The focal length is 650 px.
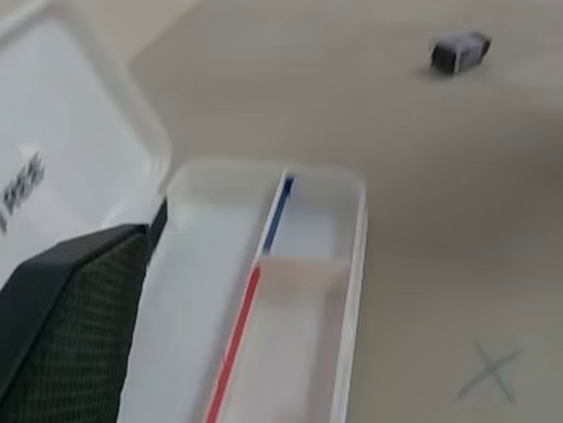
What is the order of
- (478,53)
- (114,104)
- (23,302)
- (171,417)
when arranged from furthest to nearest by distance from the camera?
(478,53) > (114,104) > (171,417) > (23,302)

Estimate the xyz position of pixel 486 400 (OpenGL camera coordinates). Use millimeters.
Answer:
(65, -60, -201)

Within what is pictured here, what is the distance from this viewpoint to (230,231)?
0.260 m

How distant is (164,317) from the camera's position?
0.227m

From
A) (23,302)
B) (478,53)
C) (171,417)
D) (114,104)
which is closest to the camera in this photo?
(23,302)

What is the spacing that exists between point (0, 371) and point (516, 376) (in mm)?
183

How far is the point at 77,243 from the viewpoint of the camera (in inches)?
3.54

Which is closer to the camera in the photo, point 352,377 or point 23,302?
point 23,302

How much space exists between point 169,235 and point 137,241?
0.164 meters

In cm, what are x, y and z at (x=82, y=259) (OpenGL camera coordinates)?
(-2.4, -0.6, -8.1)

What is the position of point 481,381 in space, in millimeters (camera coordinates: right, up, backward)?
(65, -56, -208)

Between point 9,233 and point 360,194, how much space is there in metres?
0.136

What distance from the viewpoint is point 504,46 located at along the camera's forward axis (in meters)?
0.411

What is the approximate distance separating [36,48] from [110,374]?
17.8 centimetres

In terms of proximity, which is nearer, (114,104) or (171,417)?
(171,417)

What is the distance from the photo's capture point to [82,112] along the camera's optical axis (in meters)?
0.247

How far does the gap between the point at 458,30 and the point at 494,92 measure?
88 mm

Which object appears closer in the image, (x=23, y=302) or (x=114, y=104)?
(x=23, y=302)

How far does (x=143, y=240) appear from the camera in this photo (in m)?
0.100

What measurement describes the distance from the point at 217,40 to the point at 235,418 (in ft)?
0.911

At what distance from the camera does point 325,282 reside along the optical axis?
0.236 metres

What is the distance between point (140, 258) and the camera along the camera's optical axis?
0.099 meters

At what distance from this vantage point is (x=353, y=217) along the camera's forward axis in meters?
0.265
